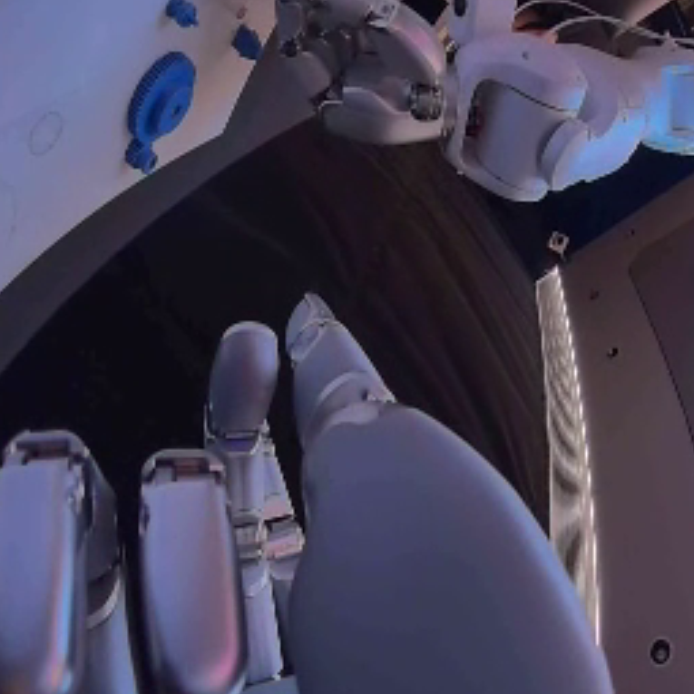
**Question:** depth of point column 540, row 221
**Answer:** It's 298.3 centimetres away.

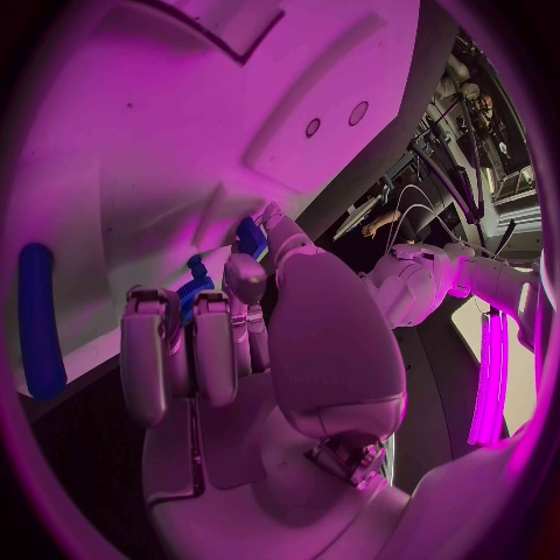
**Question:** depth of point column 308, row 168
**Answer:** It's 12.2 centimetres away.

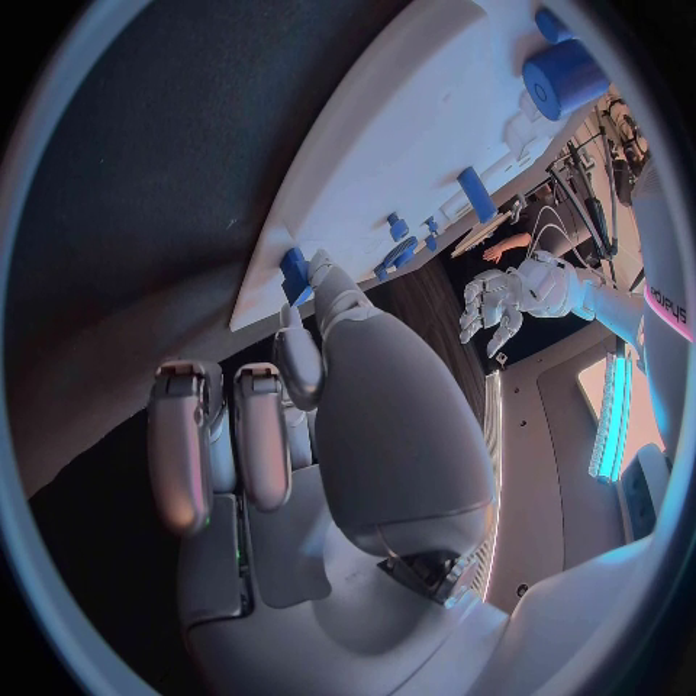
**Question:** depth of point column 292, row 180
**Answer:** It's 7.0 centimetres away.

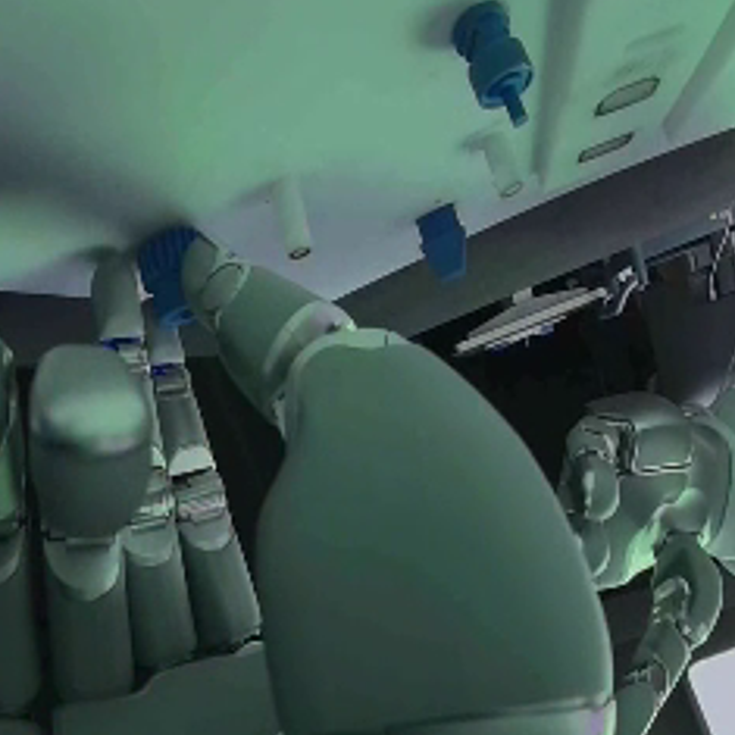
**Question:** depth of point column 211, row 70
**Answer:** It's 7.4 centimetres away.

